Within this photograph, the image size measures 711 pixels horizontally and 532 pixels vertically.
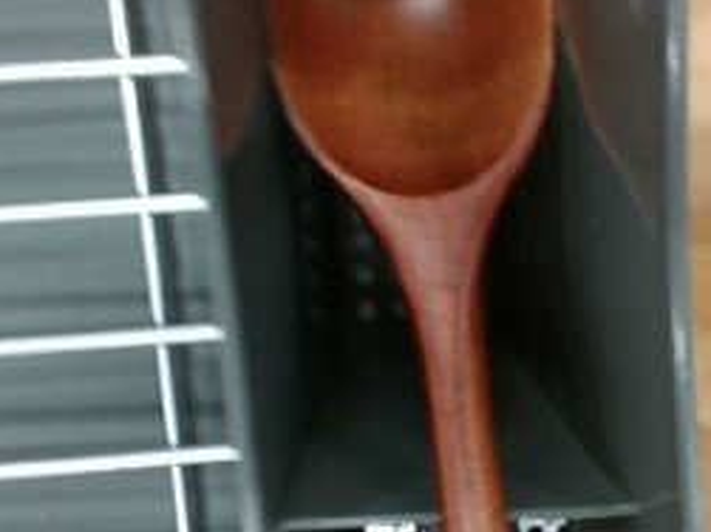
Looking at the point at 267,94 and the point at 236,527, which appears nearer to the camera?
the point at 267,94

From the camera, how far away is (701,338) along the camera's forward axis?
26.1 cm

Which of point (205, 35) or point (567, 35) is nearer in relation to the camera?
point (205, 35)

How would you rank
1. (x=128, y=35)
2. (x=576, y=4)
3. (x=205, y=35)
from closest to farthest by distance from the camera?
(x=205, y=35) → (x=576, y=4) → (x=128, y=35)

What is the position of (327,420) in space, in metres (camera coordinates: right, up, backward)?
(-0.005, -0.027, -0.151)

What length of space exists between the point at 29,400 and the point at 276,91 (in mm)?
131

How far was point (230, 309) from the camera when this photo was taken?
3.90 inches

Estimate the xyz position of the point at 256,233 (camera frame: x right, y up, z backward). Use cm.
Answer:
(-1.3, 0.4, -11.4)

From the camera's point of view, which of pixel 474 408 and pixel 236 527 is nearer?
pixel 474 408

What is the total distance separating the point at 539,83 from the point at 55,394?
0.15 m

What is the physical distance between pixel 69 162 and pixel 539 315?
0.393 ft

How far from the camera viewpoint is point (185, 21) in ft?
0.30

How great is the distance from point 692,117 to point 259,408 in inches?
7.43

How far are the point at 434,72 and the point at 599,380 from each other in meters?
0.05

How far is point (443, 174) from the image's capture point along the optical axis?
0.409ft

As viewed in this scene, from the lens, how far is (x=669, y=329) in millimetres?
100

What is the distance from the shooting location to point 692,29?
24.5 cm

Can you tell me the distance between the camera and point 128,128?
0.685 feet

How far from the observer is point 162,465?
0.23 meters

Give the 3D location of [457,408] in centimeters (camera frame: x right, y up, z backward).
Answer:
(1.3, -1.9, -11.3)

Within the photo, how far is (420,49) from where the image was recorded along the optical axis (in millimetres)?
135

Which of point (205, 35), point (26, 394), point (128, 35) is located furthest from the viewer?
point (26, 394)

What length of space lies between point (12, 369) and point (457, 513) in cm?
15.3
